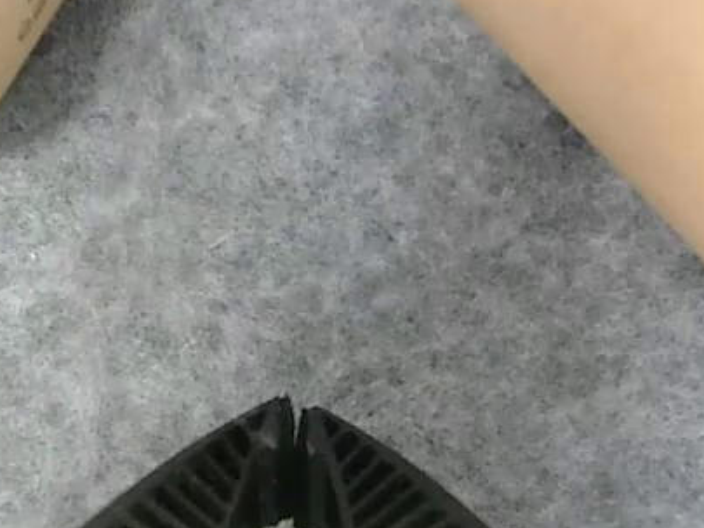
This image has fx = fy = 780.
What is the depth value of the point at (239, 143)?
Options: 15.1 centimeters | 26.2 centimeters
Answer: 15.1 centimeters
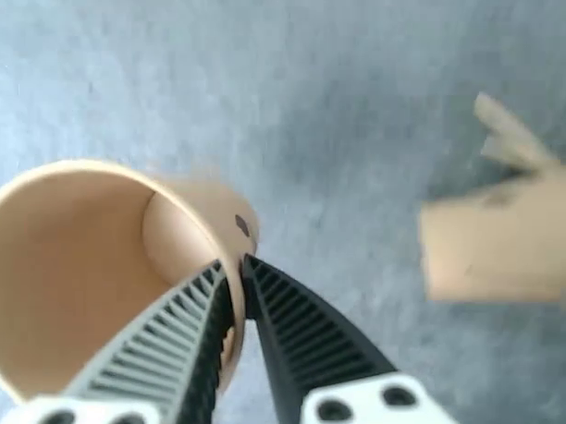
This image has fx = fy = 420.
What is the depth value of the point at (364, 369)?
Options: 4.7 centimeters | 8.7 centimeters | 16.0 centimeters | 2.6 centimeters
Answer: 8.7 centimeters
